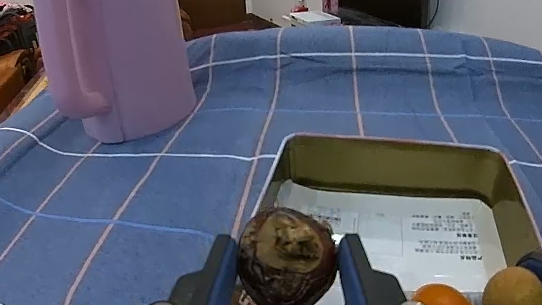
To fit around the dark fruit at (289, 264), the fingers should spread 3.7 centimetres.
